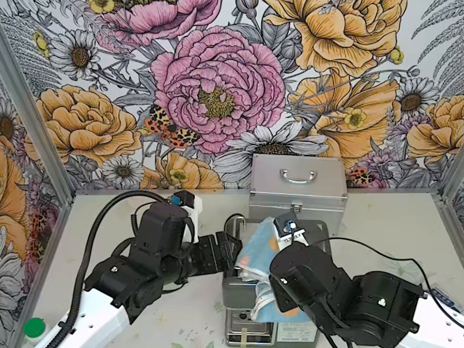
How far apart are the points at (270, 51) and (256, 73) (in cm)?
6.4
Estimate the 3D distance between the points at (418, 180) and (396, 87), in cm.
36.3
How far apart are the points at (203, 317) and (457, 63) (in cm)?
86.8
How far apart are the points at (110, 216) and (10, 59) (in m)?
0.554
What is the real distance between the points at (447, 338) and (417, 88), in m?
0.781
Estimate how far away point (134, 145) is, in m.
1.142
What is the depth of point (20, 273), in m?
1.023
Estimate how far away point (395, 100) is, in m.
1.035
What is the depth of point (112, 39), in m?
0.917
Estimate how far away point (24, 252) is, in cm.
104.8
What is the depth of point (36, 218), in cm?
110.6
